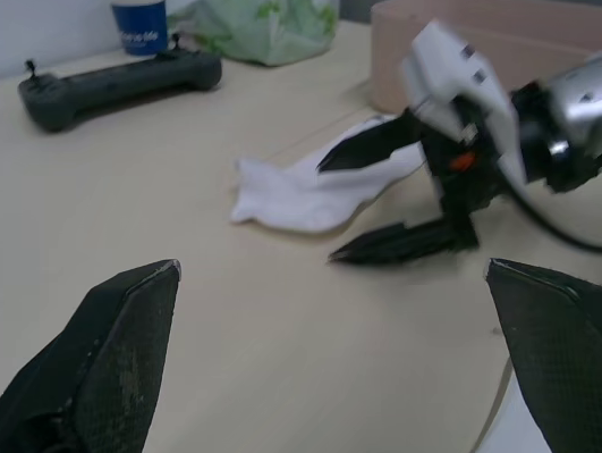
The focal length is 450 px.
Can you tell me whether point (524, 359) or point (484, 110) is closer to the camera? Answer in a sentence. Between point (524, 359) and point (484, 110), the one closer to the camera is point (524, 359).
I wonder if point (549, 361) is further away from the camera than point (391, 303). Yes or no? no
camera distance: point (381, 183) less than point (523, 98)? Yes or no? no
From where this photo was taken, how far away is point (426, 303)? Answer in a sentence. Seen from the camera, point (426, 303) lies at a depth of 25.7 cm.
Could you tell me how far apart point (549, 361) and point (523, 98) really are? Answer in a sentence. distance from point (549, 361) to point (523, 98) is roughly 20.9 cm
